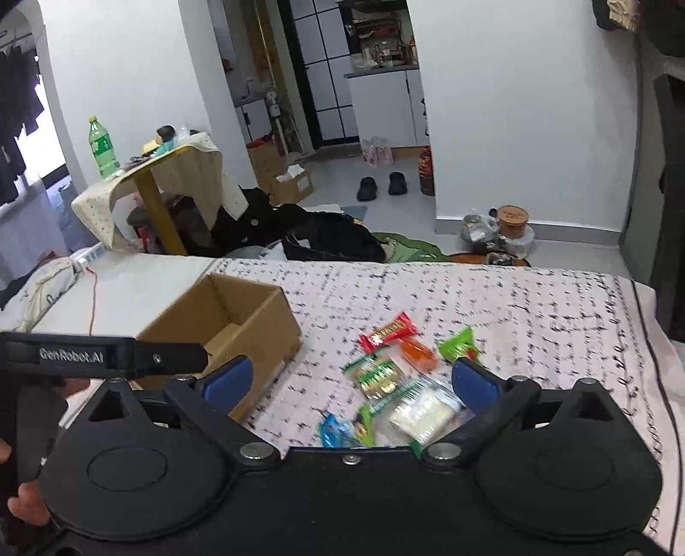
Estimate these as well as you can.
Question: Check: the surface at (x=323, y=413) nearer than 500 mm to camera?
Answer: yes

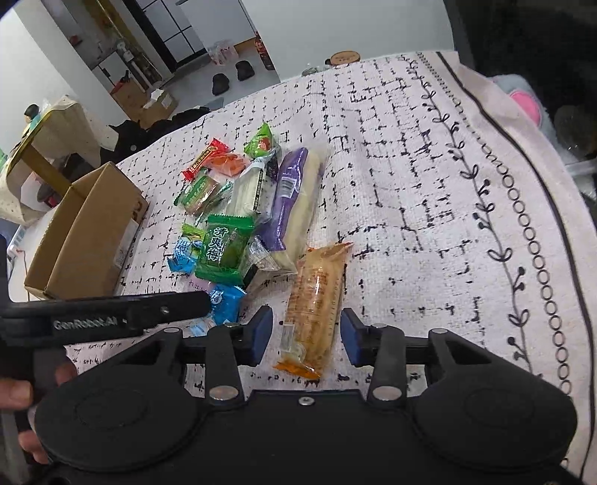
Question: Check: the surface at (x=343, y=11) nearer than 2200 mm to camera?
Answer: yes

